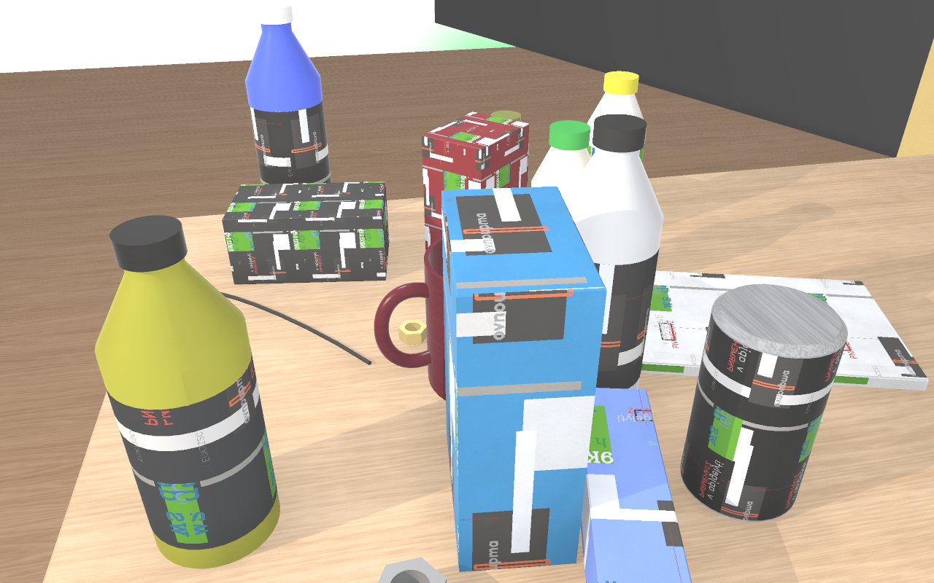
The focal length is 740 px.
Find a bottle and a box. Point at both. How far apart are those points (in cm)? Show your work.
Bottle: pixel (286, 104), depth ~ 65.7 cm
Box: pixel (308, 232), depth ~ 62.3 cm
Gap in the image plane ~ 11.9 cm
Depth gap = 65.7 - 62.3 = 3.4 cm
Total distance = sqrt(gap in the image plane**2 + depth gap**2) = sqrt(11.9**2 + 3.4**2) = 12.4 cm
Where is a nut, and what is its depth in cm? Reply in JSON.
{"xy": [412, 331], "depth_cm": 56.5}
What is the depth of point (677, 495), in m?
0.437
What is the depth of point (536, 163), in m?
3.185
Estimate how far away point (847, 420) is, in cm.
49.4
